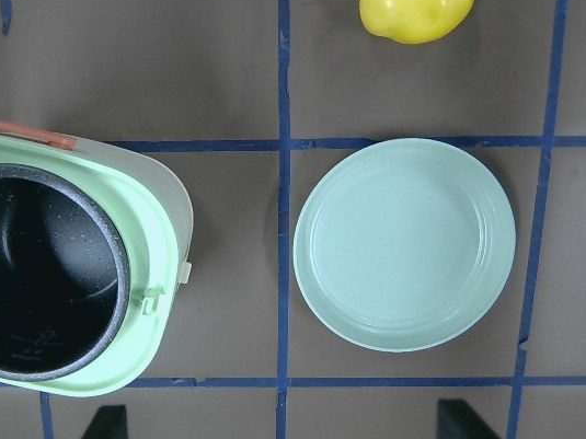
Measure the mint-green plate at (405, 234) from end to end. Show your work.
Actual span ≈ 20.3 cm
Edge pixels: (325, 324), (483, 166)
Apparent span = √((483 − 325)² + (324 − 166)²) = 223 px
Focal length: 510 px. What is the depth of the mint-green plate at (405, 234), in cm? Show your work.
Distance = focal length × actual span ÷ apparent span = 510 × 20.3 ÷ 223 = 46.4 cm
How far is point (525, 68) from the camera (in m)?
0.449
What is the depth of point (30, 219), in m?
0.426
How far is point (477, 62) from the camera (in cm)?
44.9
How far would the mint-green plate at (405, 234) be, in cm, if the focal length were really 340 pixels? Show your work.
Distance = focal length × actual span ÷ apparent span = 340 × 20.3 ÷ 223 = 31.0 cm
